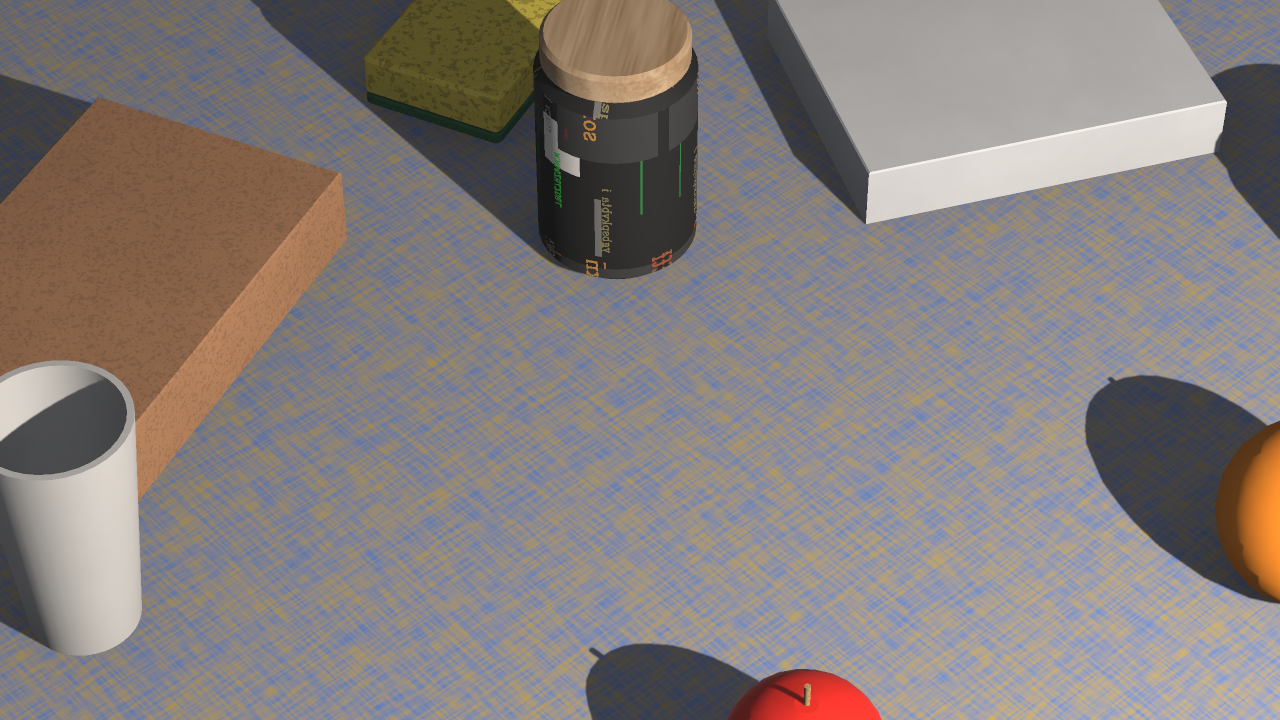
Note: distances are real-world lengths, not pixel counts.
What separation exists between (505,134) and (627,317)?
5.42 inches

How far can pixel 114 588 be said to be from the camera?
128.3cm

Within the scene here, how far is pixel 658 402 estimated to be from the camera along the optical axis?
1.409 m

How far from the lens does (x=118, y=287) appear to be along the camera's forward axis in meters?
1.402

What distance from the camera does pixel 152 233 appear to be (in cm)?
142.7

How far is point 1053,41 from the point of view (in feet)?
5.045

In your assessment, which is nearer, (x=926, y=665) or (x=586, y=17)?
(x=926, y=665)

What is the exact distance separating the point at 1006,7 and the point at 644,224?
0.786ft

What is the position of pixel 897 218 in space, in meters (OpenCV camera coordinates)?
(0.120, -0.066, 1.495)

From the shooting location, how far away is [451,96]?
1.525m

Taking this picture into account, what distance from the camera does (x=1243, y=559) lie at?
1294 mm

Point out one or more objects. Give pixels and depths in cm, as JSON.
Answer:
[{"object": "jar", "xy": [616, 135], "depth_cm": 139.8}]

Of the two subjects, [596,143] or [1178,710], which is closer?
[1178,710]

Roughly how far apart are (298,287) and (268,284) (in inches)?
1.26

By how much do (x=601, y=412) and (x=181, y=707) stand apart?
0.236 m

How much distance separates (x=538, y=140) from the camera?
4.701 feet

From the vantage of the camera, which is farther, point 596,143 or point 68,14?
point 68,14

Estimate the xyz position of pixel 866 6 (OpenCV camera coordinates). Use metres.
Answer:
(0.110, -0.172, 1.557)
